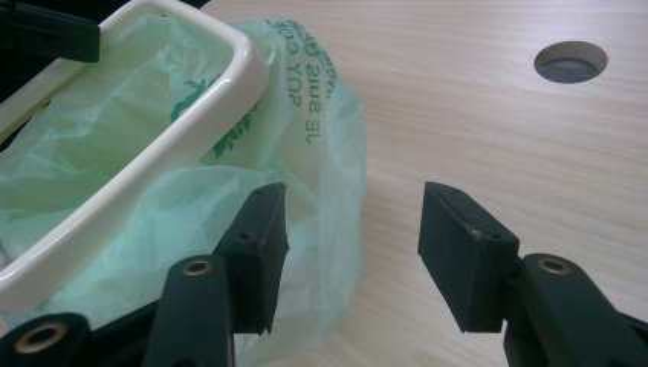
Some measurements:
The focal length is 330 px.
The distance from the camera to the point at (521, 115) is 0.27 m.
Out of the point at (63, 77) and the point at (301, 109), the one further from the camera is the point at (63, 77).
Going straight from the point at (159, 20) to the point at (485, 198) covers 0.25 m.
The distance from the camera to the point at (485, 198) is 0.24 m.
